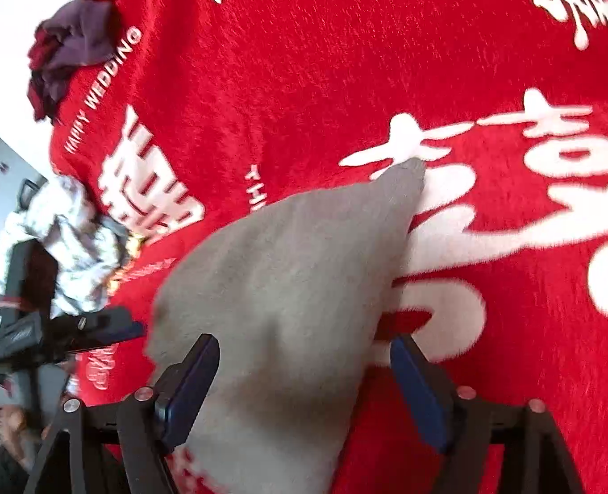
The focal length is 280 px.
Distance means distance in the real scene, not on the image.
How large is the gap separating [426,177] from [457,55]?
0.174 m

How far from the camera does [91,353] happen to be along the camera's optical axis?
49.5cm

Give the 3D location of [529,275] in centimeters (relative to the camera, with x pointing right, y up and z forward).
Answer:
(15.6, -1.6, 14.2)

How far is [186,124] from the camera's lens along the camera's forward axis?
1.374ft

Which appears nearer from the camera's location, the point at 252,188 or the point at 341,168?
the point at 341,168

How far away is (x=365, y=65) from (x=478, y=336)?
317 millimetres

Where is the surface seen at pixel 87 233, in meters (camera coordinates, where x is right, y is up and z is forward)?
(-0.637, 0.054, 0.623)

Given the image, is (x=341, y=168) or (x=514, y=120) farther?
(x=341, y=168)

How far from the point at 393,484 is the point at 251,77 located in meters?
0.455

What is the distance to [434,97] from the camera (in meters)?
0.284

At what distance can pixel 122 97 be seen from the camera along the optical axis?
0.421 metres

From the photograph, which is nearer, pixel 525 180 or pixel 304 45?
pixel 525 180

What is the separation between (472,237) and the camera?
0.620 feet

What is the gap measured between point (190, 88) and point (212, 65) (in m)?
0.063

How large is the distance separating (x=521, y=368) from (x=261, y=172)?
433 mm

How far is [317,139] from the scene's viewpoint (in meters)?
0.374

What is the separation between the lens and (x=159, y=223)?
2.129ft

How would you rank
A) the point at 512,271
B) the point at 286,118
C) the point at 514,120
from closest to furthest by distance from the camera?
the point at 512,271 → the point at 514,120 → the point at 286,118

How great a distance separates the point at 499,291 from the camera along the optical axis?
15.0 centimetres

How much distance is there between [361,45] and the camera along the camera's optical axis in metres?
0.262

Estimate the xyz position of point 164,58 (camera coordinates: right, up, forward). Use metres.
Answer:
(-0.234, 0.326, 0.342)

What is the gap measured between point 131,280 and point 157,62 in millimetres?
507

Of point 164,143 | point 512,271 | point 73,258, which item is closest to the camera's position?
point 512,271
